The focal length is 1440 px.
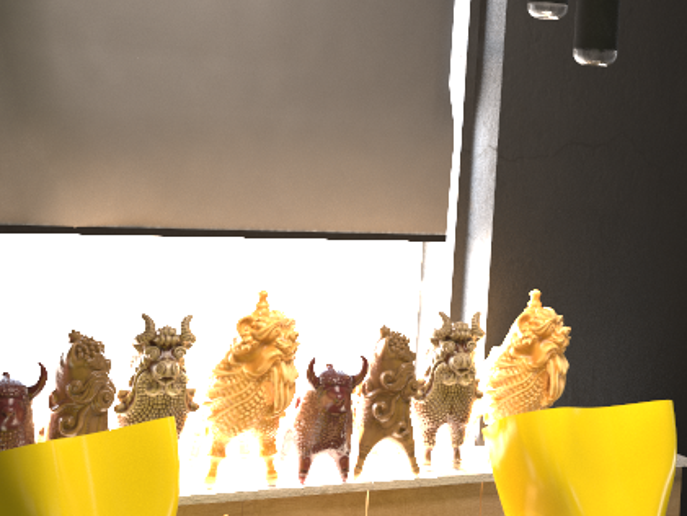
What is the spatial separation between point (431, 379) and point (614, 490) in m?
0.82

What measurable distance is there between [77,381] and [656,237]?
8.49 feet

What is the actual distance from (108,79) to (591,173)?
198 centimetres

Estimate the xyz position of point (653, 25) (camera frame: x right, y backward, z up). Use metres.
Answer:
(1.30, -5.95, 0.97)

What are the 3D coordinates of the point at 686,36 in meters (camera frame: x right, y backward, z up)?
(1.46, -6.02, 0.94)

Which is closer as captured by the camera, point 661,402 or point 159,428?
point 159,428

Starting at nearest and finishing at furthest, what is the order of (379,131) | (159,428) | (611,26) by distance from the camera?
1. (611,26)
2. (159,428)
3. (379,131)

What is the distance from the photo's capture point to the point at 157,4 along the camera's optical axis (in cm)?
531

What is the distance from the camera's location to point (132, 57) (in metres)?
5.29

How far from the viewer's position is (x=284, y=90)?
5545 mm

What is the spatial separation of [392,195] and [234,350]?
1.18 metres

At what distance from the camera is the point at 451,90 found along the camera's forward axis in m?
5.96

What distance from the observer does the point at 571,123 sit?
5831 mm

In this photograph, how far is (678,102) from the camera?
604cm

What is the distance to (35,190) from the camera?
5214 millimetres

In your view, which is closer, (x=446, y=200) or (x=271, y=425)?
(x=271, y=425)

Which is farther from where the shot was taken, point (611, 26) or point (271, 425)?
point (271, 425)

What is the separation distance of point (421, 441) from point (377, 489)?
0.28 m

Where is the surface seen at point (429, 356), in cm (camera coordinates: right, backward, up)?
(32, -529, -35)

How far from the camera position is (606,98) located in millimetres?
5889

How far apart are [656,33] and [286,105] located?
1.63 meters

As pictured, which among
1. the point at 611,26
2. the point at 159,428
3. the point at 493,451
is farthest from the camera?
the point at 493,451

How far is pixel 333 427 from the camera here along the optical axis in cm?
502
